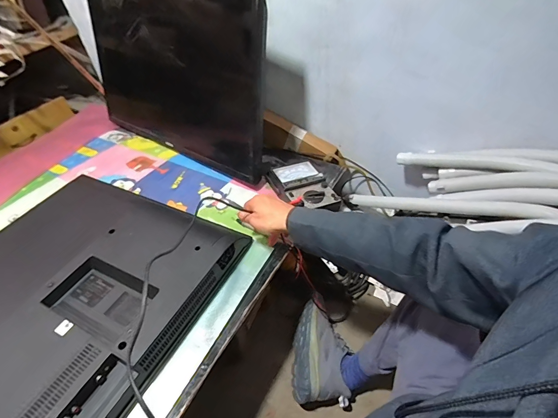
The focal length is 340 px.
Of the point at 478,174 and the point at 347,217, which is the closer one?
the point at 347,217

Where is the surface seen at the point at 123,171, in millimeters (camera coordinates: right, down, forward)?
(-432, -106, 942)

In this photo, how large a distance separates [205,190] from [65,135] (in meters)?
0.644

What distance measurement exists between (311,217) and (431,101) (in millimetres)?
533

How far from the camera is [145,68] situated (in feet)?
4.247

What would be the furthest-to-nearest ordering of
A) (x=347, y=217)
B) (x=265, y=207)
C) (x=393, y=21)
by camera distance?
(x=393, y=21)
(x=265, y=207)
(x=347, y=217)

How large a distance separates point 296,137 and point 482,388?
28.97 inches

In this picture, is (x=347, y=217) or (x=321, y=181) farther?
(x=321, y=181)

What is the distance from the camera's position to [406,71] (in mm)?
761

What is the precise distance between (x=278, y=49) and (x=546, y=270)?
0.737m

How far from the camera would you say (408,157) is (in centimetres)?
82.2

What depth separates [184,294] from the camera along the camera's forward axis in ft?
1.953

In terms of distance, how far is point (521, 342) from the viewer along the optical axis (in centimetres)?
24.7

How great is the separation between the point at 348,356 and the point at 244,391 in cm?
25.3

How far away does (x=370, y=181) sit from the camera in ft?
3.234

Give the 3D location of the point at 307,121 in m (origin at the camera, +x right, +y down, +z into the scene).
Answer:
(0.081, -0.251, 0.965)

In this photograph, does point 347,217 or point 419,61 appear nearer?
point 347,217

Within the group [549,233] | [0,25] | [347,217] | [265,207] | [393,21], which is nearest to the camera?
[549,233]

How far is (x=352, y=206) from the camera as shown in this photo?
3.111 ft

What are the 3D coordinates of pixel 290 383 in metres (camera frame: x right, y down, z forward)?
(0.026, 0.411, 0.794)

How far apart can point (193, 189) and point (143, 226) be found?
0.637ft

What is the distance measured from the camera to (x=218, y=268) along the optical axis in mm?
622

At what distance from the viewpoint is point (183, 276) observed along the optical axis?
2.015 feet
